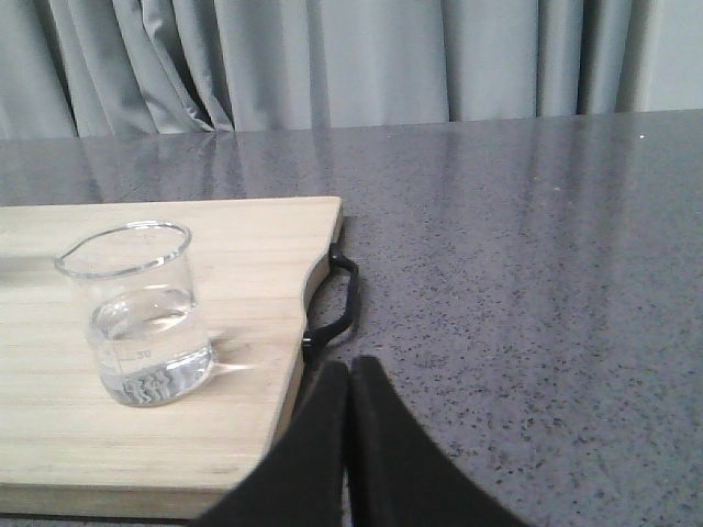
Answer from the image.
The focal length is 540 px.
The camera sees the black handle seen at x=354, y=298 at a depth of 30.0 cm.
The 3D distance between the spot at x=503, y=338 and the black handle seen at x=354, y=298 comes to 8.2 cm.
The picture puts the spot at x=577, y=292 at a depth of 31.0 cm.
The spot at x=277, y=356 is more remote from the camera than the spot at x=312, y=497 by 17.4 cm.
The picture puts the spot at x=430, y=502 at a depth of 6.7 cm.
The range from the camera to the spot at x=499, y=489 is 19.4 cm.
